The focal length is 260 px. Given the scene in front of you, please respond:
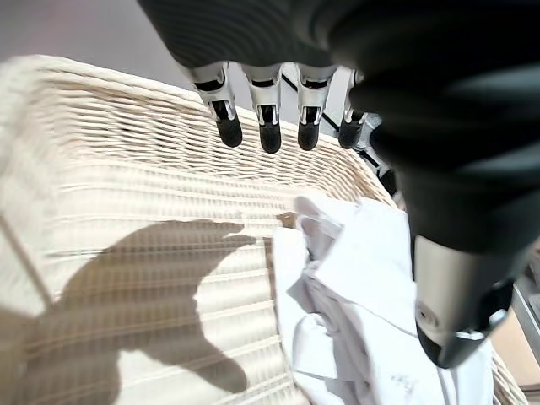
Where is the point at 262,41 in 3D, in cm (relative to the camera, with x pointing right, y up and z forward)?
(-0.3, 4.6, 6.9)

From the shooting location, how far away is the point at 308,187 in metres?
0.331

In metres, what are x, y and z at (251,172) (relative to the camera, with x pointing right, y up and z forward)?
(-0.027, 0.049, 0.285)

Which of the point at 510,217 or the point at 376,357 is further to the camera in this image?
the point at 376,357

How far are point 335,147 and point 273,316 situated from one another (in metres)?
0.197

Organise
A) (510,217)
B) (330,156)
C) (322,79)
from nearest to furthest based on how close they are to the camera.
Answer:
(510,217), (322,79), (330,156)

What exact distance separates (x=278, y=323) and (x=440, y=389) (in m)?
0.121

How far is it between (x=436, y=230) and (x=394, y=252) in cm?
18.5

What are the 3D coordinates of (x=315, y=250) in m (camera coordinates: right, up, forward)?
(0.038, -0.031, 0.249)

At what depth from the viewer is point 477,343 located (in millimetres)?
78

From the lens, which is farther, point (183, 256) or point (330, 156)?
point (330, 156)

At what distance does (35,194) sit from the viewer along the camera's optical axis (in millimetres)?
164

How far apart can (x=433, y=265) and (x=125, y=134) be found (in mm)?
233

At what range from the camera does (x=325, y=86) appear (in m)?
0.127

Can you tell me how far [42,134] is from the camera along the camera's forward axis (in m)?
0.177

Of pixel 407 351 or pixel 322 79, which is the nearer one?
pixel 322 79

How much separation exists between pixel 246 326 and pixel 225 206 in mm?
112

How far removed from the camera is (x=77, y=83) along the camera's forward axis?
180 mm

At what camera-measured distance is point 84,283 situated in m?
0.168

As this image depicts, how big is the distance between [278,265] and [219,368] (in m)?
0.090

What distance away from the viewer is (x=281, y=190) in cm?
30.8

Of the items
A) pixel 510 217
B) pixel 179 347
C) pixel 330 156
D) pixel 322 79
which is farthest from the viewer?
pixel 330 156

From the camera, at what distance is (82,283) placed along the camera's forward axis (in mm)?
168
